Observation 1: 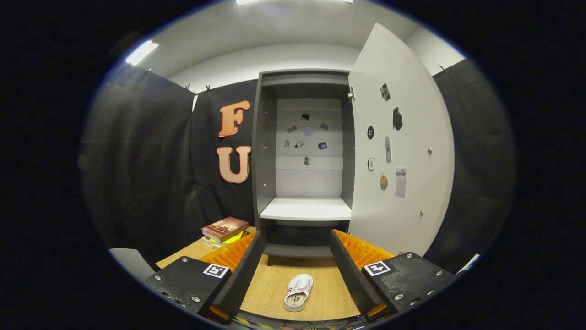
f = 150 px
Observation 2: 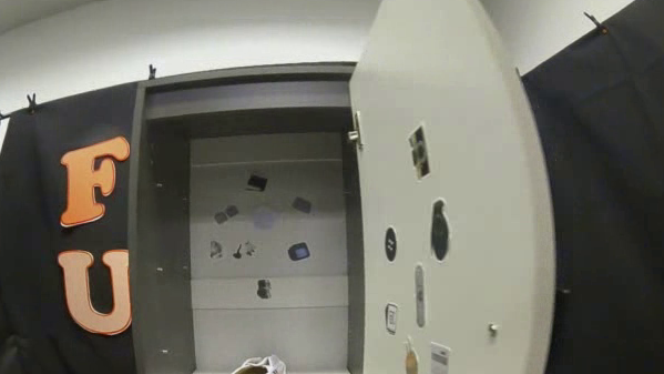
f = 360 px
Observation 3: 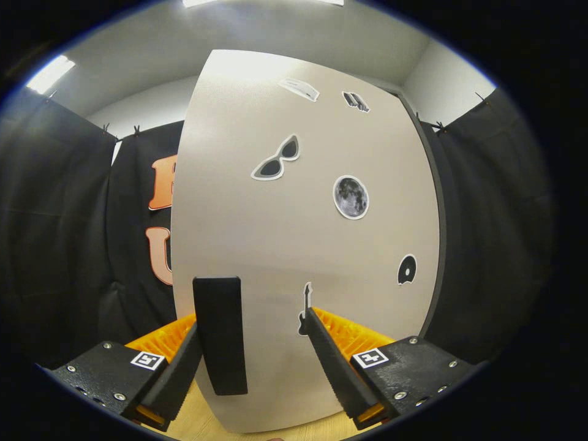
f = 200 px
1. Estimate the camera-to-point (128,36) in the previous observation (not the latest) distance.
~1316 mm.
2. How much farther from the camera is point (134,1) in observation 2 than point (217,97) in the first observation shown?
728 mm.
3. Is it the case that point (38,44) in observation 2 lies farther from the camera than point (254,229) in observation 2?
Yes.
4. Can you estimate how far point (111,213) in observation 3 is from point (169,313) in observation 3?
~672 mm.
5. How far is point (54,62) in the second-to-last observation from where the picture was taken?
~1247 mm.
